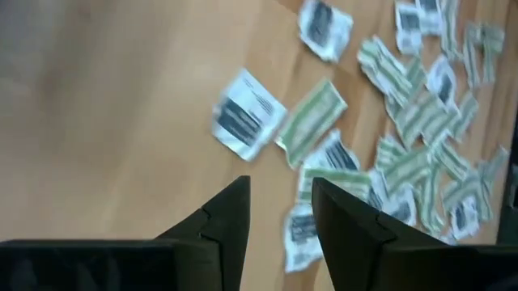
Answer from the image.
1. Let's figure out how wide the white packet at column 248, row 110 is. I need it in cm. Roughly is fine.
It's about 5 centimeters across.
2. need distance the green-and-white strip at column 322, row 105 to the white packet at column 248, row 110
I need it in cm. Roughly is fine.
I get 8 centimeters.
3. Please identify which of the green-and-white strip at column 322, row 105 and the white packet at column 248, row 110 is nearest the camera.
The nearer one is the white packet.
